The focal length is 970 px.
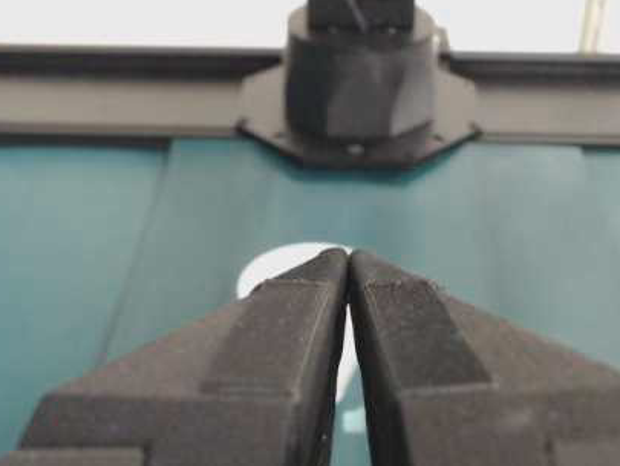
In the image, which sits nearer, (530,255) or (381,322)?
(381,322)

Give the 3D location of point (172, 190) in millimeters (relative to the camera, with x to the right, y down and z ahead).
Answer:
(-102, -31, 730)

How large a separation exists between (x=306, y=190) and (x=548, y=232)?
0.18 metres

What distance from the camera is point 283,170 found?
75.6 centimetres

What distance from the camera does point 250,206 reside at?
0.71 meters

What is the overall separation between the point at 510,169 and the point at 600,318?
0.634 feet

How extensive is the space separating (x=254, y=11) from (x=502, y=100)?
354 mm

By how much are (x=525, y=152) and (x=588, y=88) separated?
16.0 cm

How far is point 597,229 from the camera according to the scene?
0.68 metres

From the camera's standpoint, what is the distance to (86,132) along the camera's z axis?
2.630ft

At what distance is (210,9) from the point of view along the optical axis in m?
1.10

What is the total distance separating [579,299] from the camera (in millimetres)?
610

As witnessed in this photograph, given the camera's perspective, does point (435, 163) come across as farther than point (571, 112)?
No

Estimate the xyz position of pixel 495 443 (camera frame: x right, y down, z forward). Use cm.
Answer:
(1.7, 1.9, 8.9)

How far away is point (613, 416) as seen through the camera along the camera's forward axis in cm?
8.9

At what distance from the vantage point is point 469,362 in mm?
104

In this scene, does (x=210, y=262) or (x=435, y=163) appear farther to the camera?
(x=435, y=163)
